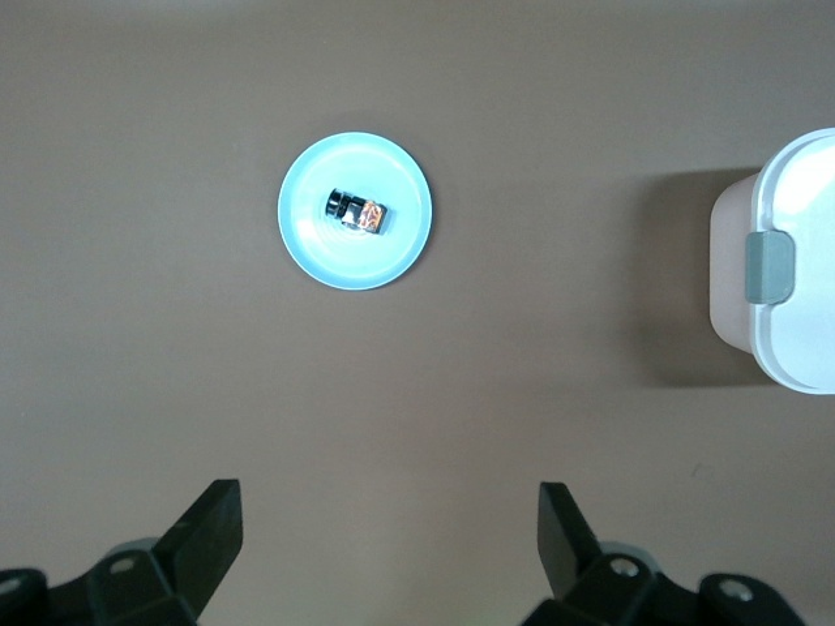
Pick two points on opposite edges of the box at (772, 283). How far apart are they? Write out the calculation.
Physical size ~ 19.9 cm
Opposite edges: (772, 158), (772, 377)
Apparent size = 377 - 158 = 219 px
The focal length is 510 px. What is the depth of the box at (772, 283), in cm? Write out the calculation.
Distance from the camera = focal length * physical size / apparent size = 510 * 19.9 / 219 = 46.3 cm
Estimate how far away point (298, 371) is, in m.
0.648
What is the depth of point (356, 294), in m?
0.632
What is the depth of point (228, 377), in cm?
65.5
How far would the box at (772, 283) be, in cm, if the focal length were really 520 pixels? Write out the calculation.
Distance from the camera = focal length * physical size / apparent size = 520 * 19.9 / 219 = 47.3 cm
